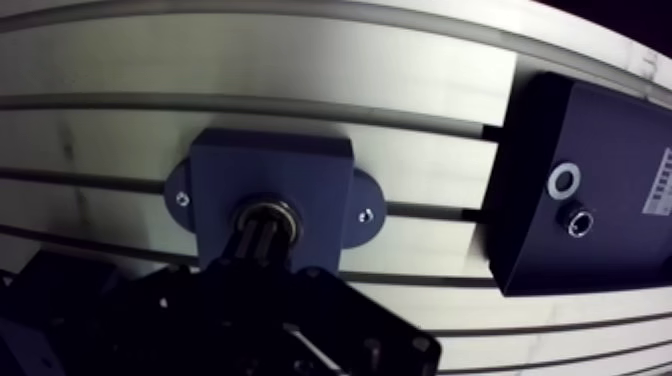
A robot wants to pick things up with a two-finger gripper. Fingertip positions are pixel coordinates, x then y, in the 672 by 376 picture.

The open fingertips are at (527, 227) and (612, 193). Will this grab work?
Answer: Yes

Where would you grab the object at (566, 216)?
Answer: [[551, 239], [594, 190]]

